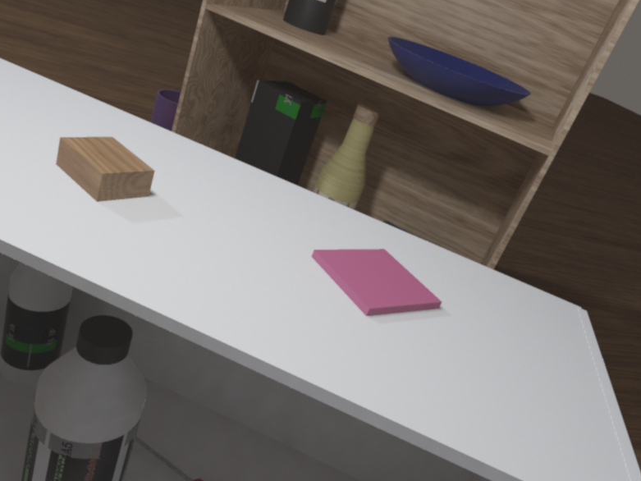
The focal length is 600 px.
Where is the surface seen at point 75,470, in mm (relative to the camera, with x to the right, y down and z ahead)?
(-148, 139, 360)

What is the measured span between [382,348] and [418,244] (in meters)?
0.144

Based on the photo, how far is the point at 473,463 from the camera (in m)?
0.241

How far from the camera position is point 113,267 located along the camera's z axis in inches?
10.68

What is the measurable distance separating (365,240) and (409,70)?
35.1 centimetres

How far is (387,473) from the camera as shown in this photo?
0.503 m

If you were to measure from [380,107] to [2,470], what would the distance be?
654 millimetres

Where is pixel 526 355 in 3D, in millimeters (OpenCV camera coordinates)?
(114, 63, 329)

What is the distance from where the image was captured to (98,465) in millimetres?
364

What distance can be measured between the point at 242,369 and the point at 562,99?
1.823 ft

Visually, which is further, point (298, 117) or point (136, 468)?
point (298, 117)

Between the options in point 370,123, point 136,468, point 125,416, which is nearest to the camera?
point 125,416

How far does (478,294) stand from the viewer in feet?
1.237

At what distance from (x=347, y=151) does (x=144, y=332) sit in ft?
1.136

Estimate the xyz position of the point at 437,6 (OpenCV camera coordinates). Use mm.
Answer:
(156, -314, 801)

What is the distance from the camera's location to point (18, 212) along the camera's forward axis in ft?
0.933

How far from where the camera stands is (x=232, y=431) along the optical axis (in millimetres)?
513

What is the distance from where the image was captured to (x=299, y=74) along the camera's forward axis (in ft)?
2.947

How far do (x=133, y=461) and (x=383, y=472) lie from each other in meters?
0.204

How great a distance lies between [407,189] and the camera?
2.927 feet

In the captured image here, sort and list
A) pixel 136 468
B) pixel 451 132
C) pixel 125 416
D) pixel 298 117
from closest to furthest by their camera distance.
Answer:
pixel 125 416 < pixel 136 468 < pixel 298 117 < pixel 451 132

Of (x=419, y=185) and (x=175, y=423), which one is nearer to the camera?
(x=175, y=423)

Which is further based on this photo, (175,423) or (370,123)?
(370,123)
